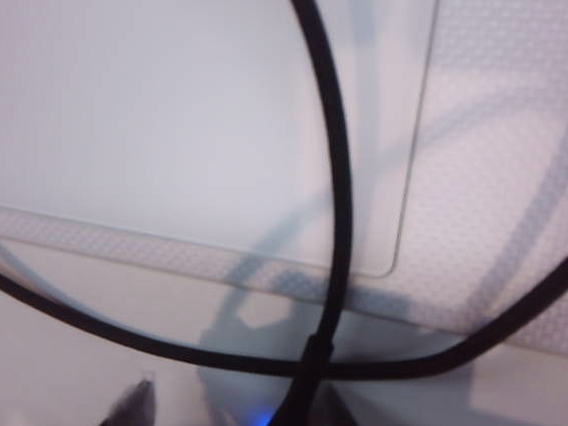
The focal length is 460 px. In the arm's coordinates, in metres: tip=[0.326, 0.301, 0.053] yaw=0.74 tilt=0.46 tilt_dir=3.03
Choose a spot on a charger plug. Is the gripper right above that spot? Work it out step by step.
Charger plug: pixel (298, 407)
Going straight down, the gripper lands at: (256, 359)
Offset right in the image ≈ 0.013 m
Offset up in the image ≈ -0.004 m
Image right, in the arm's axes = (cos(yaw), sin(yaw)) = (cos(0.74), sin(0.74)) = (0.738, 0.674)
Image up, in the arm's axes = (-sin(yaw), cos(yaw)) = (-0.674, 0.738)
Move = offset right × image right + offset up × image up = 0.013 × (0.738, 0.674) + (-0.004) × (-0.674, 0.738) = (0.012, 0.006) m
New position = tip + move = (0.326, 0.301) + (0.012, 0.006) = (0.338, 0.307) m
Length of the move = √(0.012² + 0.006²) = 0.013 m
Lined up (within 0.02 m)? 0.013 < 0.02, so yes
